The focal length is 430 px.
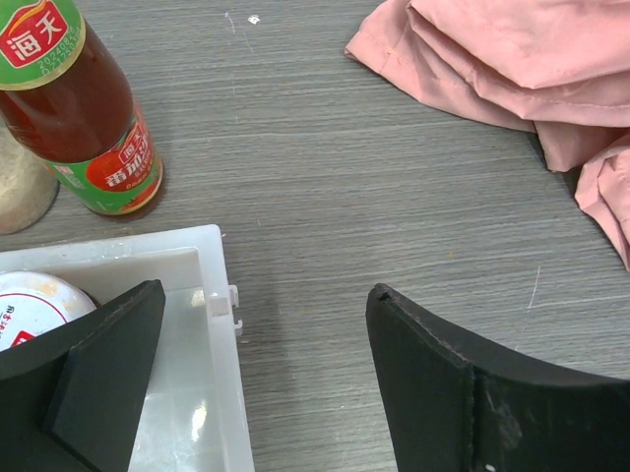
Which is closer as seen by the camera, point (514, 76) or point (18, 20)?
point (18, 20)

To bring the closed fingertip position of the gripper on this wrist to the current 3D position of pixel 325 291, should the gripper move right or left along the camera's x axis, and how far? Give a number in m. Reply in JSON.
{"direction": "right", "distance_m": 0.025}

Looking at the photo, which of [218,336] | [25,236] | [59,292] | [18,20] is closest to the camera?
[18,20]

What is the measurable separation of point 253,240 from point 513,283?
0.526 ft

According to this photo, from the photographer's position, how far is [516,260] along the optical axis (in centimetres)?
27.7

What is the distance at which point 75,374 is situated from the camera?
8.0 centimetres

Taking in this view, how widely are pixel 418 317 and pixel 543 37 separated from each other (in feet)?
0.781

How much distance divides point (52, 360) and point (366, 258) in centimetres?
20.5

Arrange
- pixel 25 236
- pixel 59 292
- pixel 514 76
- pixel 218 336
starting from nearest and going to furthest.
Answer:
pixel 59 292 → pixel 218 336 → pixel 25 236 → pixel 514 76

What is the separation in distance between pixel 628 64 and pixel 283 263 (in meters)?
0.217

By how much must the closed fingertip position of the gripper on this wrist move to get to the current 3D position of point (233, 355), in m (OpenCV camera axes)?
(-0.012, 0.026, 0.014)

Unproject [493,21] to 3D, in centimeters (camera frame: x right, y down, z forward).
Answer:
(10.5, -12.8, 26.6)

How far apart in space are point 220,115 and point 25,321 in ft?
0.600

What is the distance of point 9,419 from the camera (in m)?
0.059

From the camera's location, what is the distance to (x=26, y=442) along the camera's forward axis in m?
0.063

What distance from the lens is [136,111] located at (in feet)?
0.610

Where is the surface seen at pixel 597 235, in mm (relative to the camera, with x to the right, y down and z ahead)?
(178, 0, 289)

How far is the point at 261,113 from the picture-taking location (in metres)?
0.282

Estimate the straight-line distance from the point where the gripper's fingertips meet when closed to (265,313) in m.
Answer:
0.100

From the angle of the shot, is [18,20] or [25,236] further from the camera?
[25,236]

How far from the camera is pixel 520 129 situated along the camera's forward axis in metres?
0.300

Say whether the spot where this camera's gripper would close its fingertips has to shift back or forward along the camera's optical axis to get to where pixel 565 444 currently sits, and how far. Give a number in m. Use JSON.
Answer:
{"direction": "back", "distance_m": 0.091}

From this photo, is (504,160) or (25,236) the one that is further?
(504,160)

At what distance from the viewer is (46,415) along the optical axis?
70 mm

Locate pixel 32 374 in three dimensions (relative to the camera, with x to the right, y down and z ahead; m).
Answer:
(-0.048, 0.023, 0.066)

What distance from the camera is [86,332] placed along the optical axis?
0.092m

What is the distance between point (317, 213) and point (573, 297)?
0.537 ft
